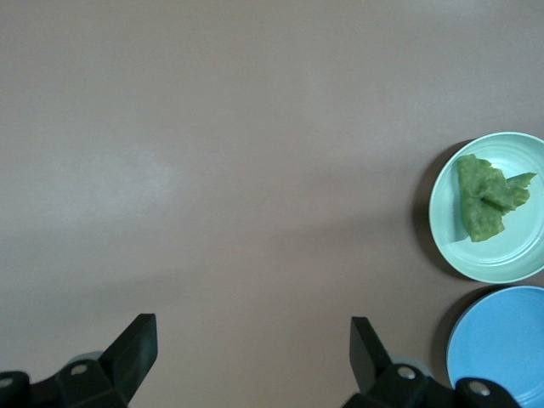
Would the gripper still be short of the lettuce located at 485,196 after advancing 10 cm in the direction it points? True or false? True
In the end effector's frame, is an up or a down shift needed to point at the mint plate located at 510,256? down
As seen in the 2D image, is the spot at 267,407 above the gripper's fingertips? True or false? False
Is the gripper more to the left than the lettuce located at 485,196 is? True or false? True
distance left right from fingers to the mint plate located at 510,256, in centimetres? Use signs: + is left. -33.3
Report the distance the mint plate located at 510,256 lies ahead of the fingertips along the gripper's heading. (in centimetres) 28.2
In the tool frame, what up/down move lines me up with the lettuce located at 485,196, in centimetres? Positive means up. 5.3
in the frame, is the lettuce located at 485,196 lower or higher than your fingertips Higher
